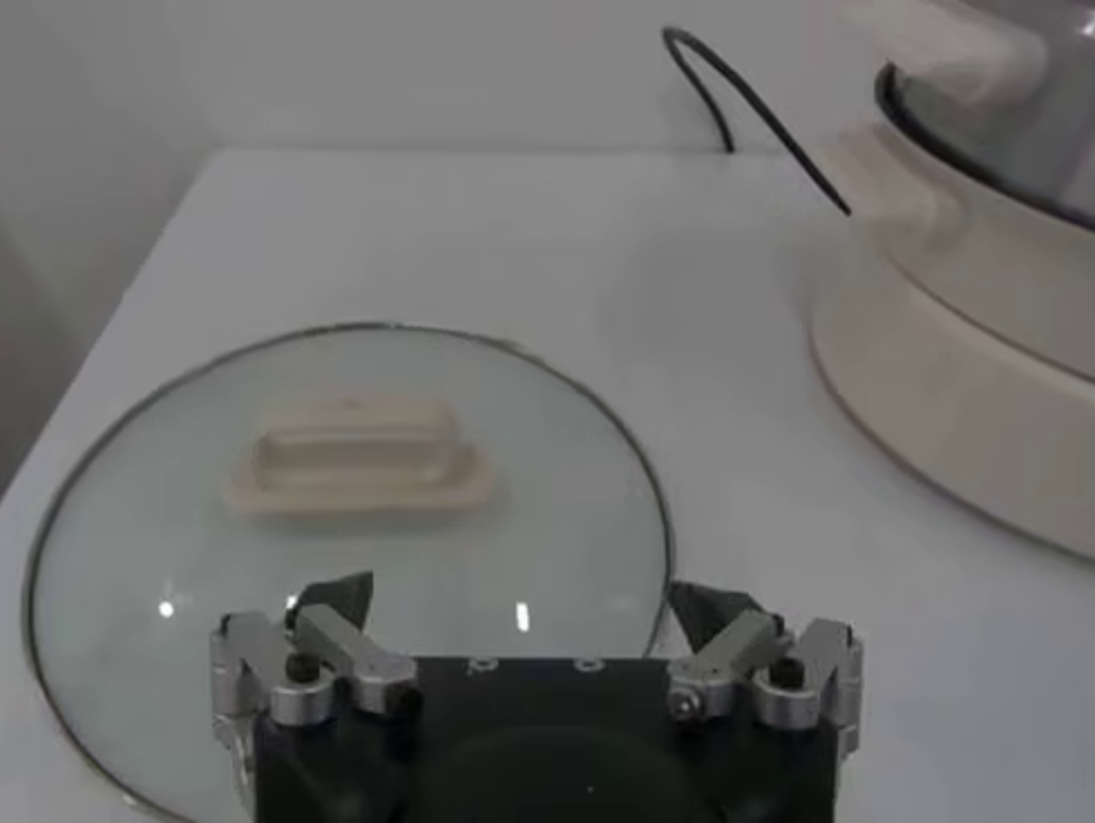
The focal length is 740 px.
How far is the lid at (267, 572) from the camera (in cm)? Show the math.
Actual size ≈ 28.8 cm
Endpoints: (33, 667), (623, 428)
Apparent size = √((623 - 33)² + (667 - 428)²) = 637 px
Distance from the camera = focal length · actual size / apparent size = 740 · 28.8 / 637 = 33.5 cm
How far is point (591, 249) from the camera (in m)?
0.54
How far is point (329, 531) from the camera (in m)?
0.34
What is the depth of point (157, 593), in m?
0.31
